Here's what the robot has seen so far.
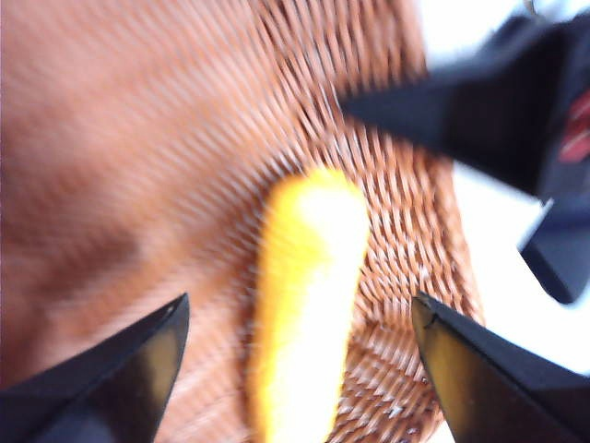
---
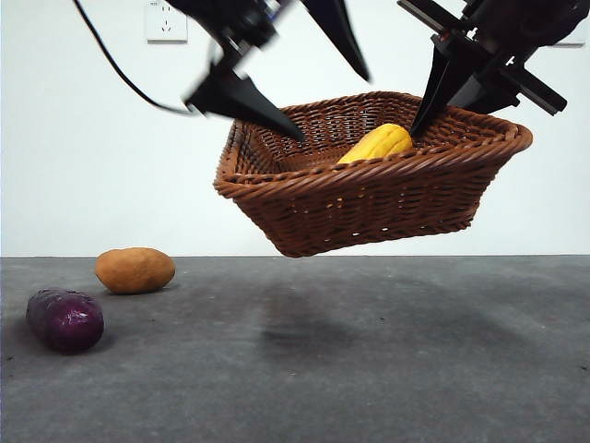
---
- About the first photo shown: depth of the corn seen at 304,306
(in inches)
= 7.3
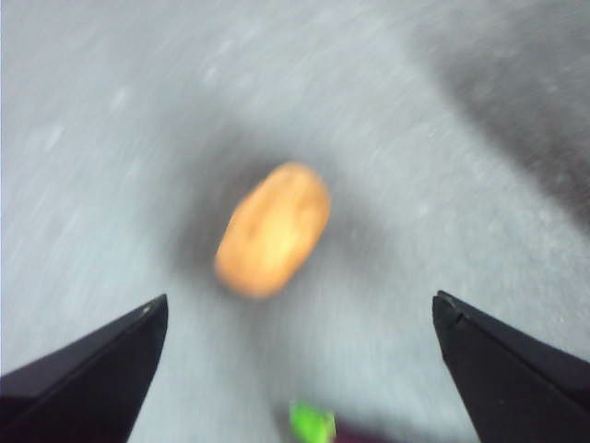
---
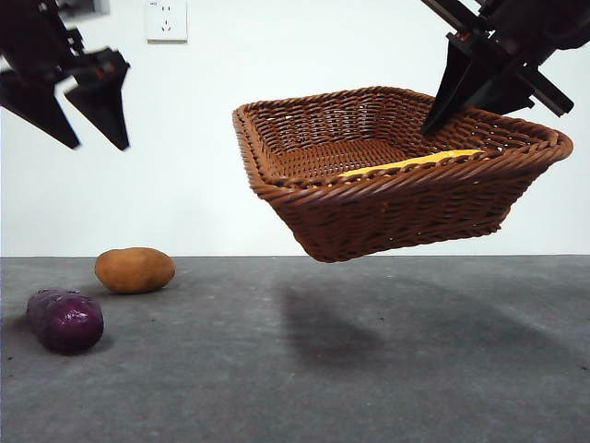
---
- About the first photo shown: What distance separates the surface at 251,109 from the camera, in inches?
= 7.2
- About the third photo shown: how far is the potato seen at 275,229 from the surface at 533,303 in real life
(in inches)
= 7.4
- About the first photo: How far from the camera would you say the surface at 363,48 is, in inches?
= 7.1
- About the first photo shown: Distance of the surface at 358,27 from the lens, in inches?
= 7.0
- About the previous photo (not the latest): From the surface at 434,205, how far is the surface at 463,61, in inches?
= 5.4
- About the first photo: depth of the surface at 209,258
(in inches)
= 7.5
